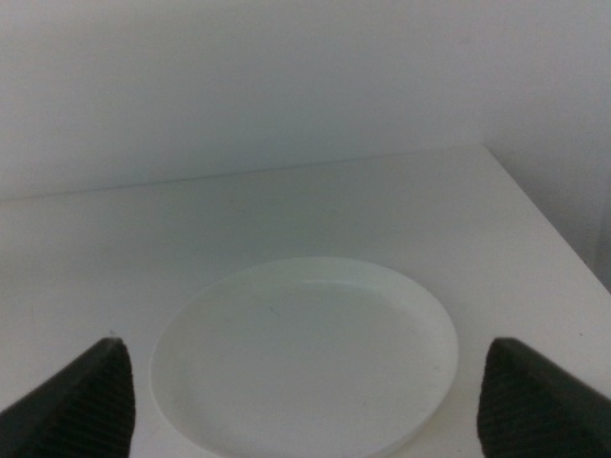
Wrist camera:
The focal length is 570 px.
- range to the spot at pixel 297,117: 61.8 centimetres.
- closer to viewer the spot at pixel 301,429 vs the spot at pixel 43,370: The spot at pixel 301,429.
- farther from lens, the spot at pixel 507,341 or the spot at pixel 351,322: The spot at pixel 351,322.
